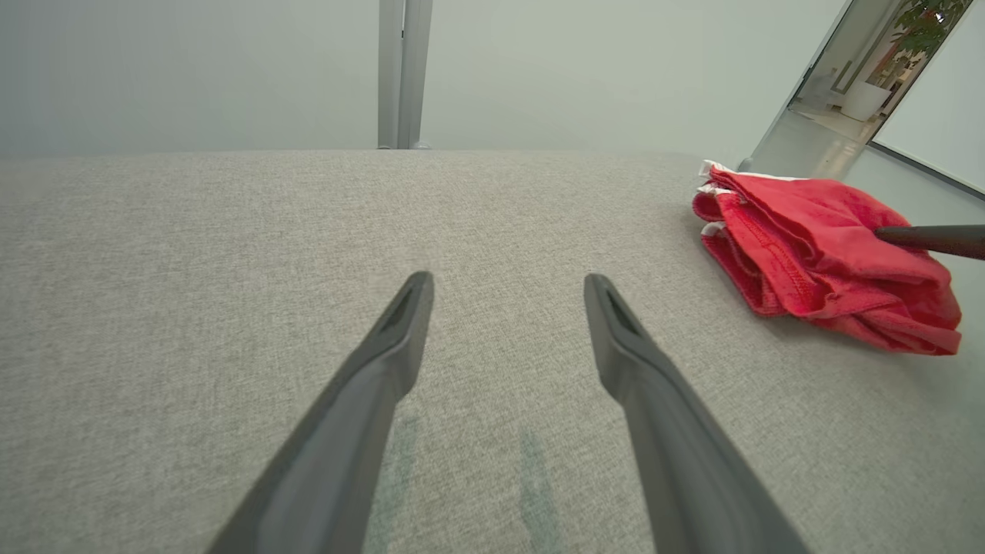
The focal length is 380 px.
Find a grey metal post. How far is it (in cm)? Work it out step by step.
Pixel: (404, 73)
Edge pixels: (378, 73), (425, 74)
Apparent span = √((425 − 378)² + (74 − 73)²) = 47 px
Physical span ≈ 7.1 cm
Depth = focal length × physical span ÷ apparent span = 380 × 7.1 ÷ 47 = 57.4 cm
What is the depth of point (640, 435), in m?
0.070
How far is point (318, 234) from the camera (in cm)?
20.9
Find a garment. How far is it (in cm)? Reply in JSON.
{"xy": [816, 255], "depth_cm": 22.3}
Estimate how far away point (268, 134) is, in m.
0.535
